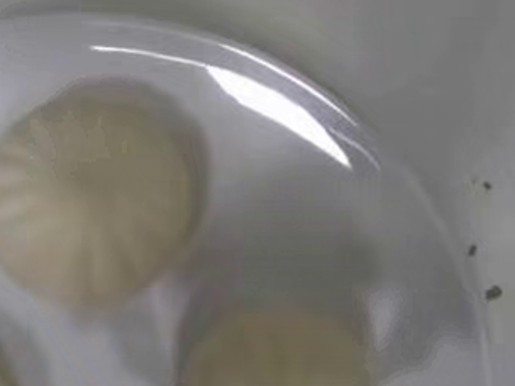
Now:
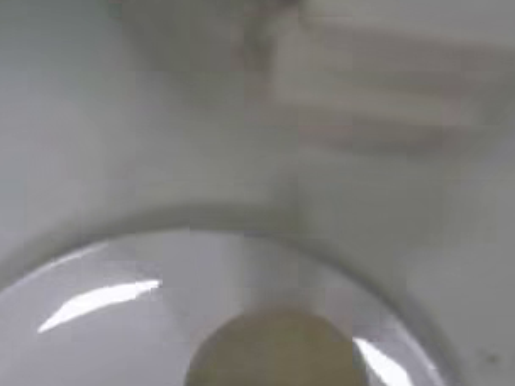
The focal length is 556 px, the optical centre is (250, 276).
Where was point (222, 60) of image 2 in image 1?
out of view
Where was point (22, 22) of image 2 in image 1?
out of view
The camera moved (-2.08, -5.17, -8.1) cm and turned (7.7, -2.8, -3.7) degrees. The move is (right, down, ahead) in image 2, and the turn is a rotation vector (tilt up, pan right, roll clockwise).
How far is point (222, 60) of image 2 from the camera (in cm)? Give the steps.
Same point in image 1: out of view, so can't triangulate
Depth by eye ~ 35.9 cm
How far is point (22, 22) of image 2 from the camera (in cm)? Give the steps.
Same point in image 1: out of view, so can't triangulate
Depth by eye ~ 34.9 cm
